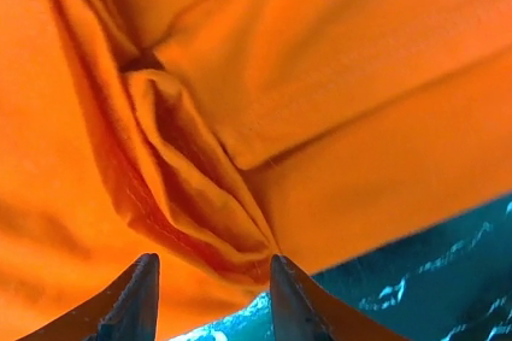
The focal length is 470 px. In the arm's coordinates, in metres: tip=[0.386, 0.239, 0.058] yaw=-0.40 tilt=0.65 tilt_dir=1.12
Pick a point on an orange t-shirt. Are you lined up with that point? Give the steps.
Orange t-shirt: at (72, 90)
Going straight down, the gripper lands at: (211, 250)
Error right in the image ≈ -0.042 m
Error up in the image ≈ 0.054 m
Image right, in the arm's axes = (cos(yaw), sin(yaw)) = (cos(-0.40), sin(-0.40)) = (0.921, -0.389)
Image up, in the arm's axes = (-sin(yaw), cos(yaw)) = (0.389, 0.921)
Move = error right · image right + error up · image up = -0.042 · (0.921, -0.389) + 0.054 · (0.389, 0.921) = (-0.018, 0.066) m
Goal = tip + move = (0.386, 0.239) + (-0.018, 0.066) = (0.368, 0.305) m
Distance to move = √((-0.018)² + 0.066²) = 0.068 m
Lined up (within 0.02 m)? 0.068 ≥ 0.02, so no
